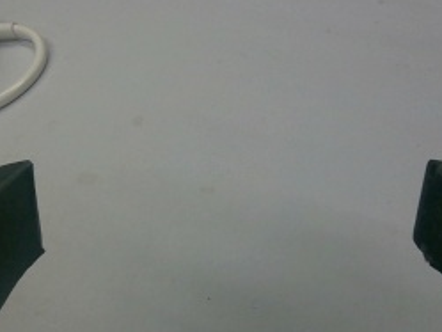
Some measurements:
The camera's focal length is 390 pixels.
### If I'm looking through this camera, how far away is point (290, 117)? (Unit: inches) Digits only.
8.0

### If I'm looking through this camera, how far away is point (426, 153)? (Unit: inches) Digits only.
7.3

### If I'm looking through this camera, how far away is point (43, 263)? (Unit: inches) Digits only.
6.0

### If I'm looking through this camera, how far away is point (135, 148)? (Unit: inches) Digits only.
7.5

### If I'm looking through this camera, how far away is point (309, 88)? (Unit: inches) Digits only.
8.5

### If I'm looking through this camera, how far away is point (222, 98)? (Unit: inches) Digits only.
8.4

